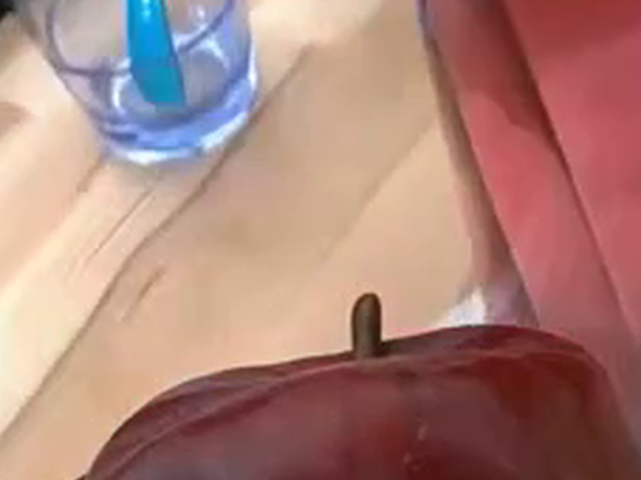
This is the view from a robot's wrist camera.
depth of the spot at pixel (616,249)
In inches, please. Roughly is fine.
That's 6 in.
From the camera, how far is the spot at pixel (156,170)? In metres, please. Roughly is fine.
0.31 m from the camera.
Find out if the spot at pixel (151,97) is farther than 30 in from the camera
Nope
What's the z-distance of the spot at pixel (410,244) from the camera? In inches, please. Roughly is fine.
11 in or so.
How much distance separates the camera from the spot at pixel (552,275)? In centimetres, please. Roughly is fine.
16 cm.
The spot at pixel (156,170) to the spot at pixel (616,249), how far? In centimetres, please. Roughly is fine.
Looks like 19 cm.
